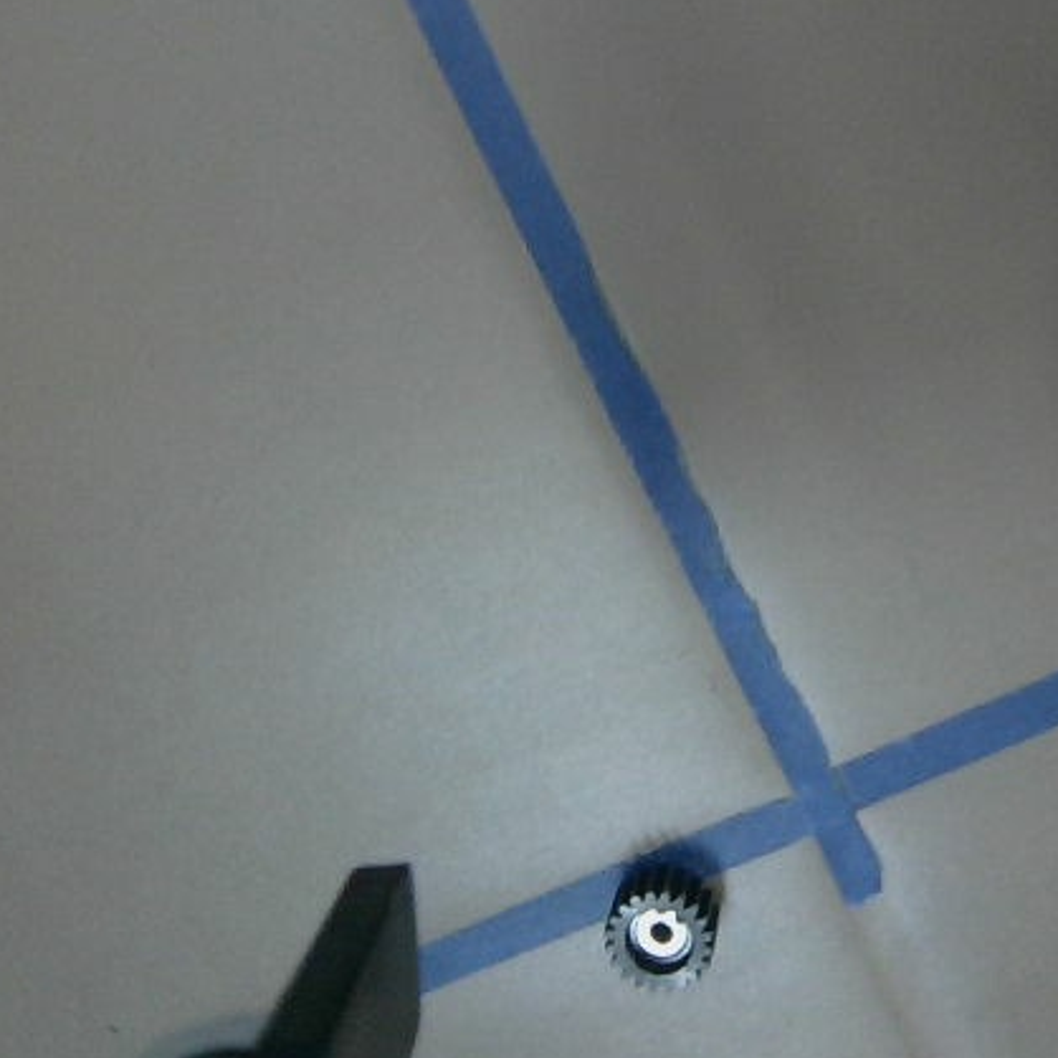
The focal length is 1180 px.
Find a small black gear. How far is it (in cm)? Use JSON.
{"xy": [664, 914], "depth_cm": 23.3}
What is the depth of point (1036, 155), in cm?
20.4
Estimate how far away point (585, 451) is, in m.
0.220
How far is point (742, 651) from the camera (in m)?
0.225
